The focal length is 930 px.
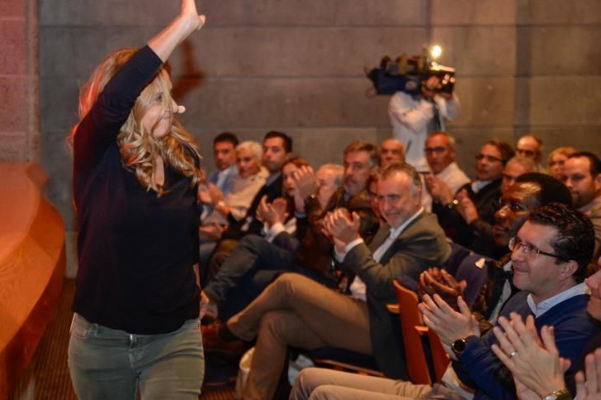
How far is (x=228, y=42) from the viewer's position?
848cm

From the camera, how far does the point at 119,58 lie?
2.49 m

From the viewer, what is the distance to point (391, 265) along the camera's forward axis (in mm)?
4325

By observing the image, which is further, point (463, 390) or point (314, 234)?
point (314, 234)

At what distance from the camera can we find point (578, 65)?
8915 millimetres

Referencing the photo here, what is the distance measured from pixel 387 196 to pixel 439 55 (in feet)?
13.2

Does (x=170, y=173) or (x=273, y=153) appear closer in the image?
(x=170, y=173)

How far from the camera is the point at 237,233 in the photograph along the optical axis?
6.25 metres

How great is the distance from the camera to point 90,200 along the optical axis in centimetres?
250

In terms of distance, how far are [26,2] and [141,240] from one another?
4595mm

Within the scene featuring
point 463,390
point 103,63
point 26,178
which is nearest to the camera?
point 103,63

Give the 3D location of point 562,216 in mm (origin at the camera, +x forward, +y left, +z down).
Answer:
(3135, -878, 55)

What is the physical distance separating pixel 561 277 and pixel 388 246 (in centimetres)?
165

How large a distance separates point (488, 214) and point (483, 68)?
2968 mm

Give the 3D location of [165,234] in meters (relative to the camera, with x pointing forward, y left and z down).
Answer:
(2.52, 0.36, 0.09)

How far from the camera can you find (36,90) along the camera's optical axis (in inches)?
280

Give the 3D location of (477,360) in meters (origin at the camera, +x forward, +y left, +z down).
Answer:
(2.83, -0.53, 0.49)

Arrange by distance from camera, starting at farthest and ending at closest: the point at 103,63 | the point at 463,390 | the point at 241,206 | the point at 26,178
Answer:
1. the point at 241,206
2. the point at 26,178
3. the point at 463,390
4. the point at 103,63

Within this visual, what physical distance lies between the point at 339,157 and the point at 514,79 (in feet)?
5.92

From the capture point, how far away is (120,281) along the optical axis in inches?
98.0

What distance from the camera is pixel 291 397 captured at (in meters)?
3.78

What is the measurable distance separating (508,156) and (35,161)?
3.55 meters

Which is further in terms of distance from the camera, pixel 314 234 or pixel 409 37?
pixel 409 37
